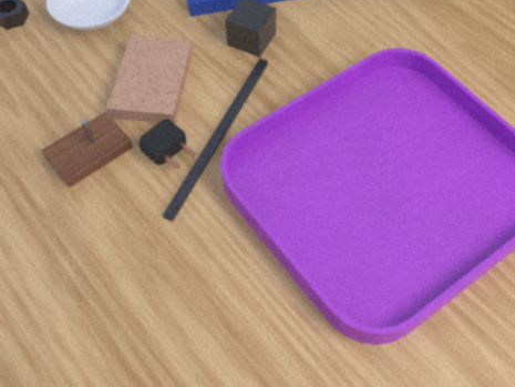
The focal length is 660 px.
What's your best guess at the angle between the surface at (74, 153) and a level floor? Around 0°
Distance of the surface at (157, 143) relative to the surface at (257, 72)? Around 5 inches
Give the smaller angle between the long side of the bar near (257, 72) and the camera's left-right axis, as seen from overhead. Around 65°
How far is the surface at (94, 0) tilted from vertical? Around 89°
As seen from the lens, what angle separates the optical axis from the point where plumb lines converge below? Around 31°
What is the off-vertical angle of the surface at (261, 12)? Around 89°
